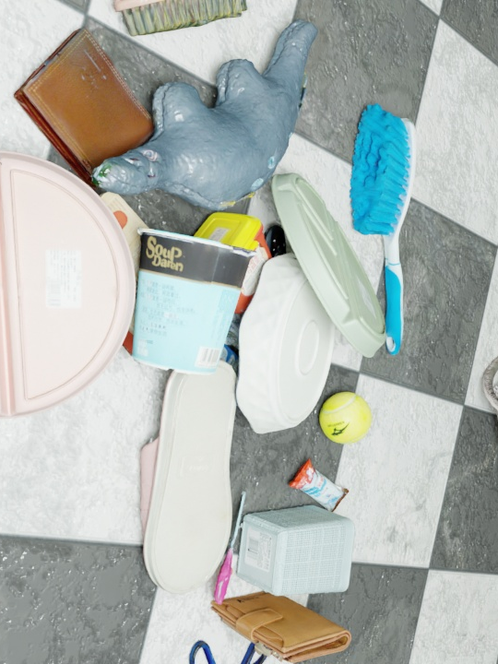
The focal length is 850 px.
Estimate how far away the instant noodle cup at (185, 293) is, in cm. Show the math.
Edges: (199, 237), (174, 370)
Physical size parallel to the image plane ≈ 12.3 cm
Size in pixels = √((199 - 174)² + (370 - 237)²) = 135 px
Distance = focal length · physical size / size in pixels = 850 · 12.3 / 135 = 77.4 cm
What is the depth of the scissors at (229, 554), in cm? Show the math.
Edges: (246, 492), (215, 603)
Physical size parallel to the image plane ≈ 13.3 cm
Size in pixels = √((246 - 215)² + (603 - 492)²) = 115 px
Distance = focal length · physical size / size in pixels = 850 · 13.3 / 115 = 98.3 cm
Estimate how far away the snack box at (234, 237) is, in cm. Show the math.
Edges: (207, 217), (251, 300)
Physical size parallel to the image plane ≈ 10.1 cm
Size in pixels = √((251 - 207)² + (300 - 217)²) = 94 px
Distance = focal length · physical size / size in pixels = 850 · 10.1 / 94 = 91.3 cm
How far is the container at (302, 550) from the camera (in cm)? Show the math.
Edges: (238, 551), (353, 550)
Physical size parallel to the image plane ≈ 13.7 cm
Size in pixels = √((353 - 238)² + (551 - 550)²) = 115 px
Distance = focal length · physical size / size in pixels = 850 · 13.7 / 115 = 101.3 cm
